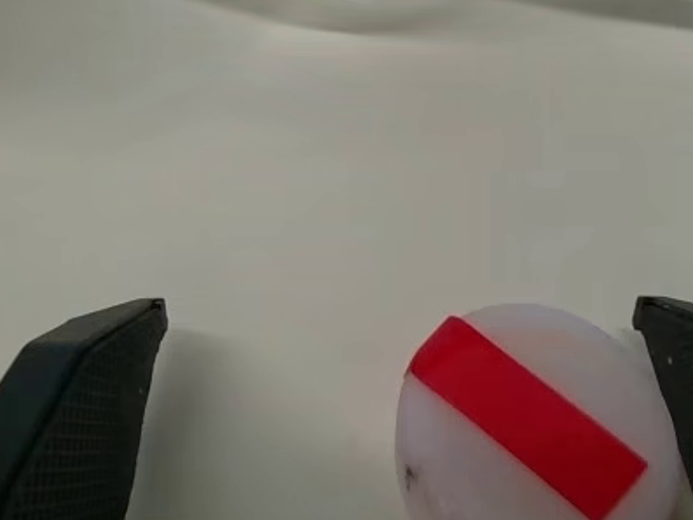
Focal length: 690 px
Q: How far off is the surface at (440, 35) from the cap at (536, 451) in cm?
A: 11
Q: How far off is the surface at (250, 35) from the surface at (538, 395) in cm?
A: 11
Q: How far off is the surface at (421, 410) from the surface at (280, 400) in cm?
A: 2
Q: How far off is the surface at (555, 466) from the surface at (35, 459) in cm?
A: 6
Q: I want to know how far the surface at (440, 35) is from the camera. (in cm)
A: 16
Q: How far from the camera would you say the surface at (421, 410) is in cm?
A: 9
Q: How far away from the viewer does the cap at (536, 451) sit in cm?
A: 8
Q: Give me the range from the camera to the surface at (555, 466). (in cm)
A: 8
